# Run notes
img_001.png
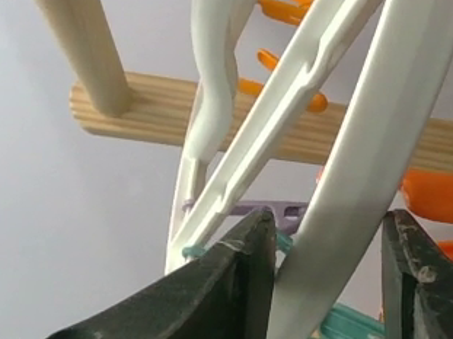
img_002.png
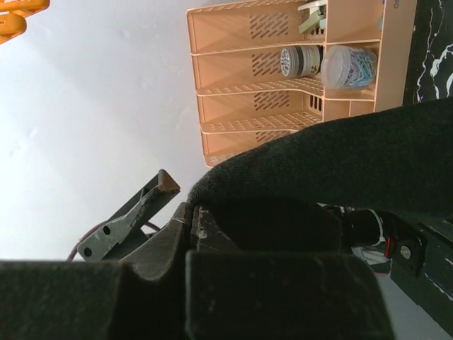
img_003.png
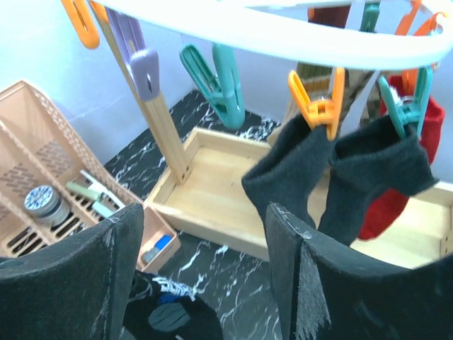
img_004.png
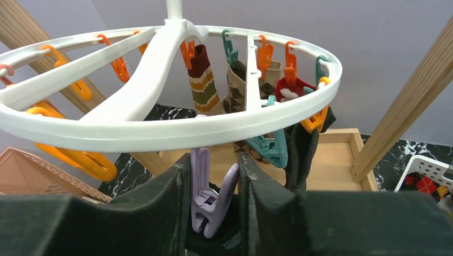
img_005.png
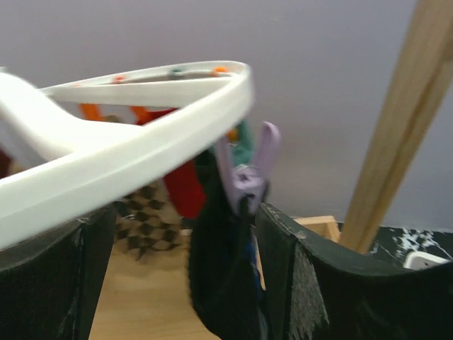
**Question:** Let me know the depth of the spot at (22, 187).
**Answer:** Roughly 8.8 cm.

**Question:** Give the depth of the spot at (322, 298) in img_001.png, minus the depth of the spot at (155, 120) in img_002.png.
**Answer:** -57.8 cm.

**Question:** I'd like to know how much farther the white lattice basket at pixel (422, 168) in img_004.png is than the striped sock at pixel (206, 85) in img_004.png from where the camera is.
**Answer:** Roughly 7.5 cm.

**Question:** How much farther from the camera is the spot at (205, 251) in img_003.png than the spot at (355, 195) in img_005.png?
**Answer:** 21.2 cm.

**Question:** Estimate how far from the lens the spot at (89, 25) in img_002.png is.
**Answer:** Roughly 63.3 cm.

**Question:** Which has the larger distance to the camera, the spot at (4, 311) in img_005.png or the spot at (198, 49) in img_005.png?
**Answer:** The spot at (198, 49) in img_005.png.

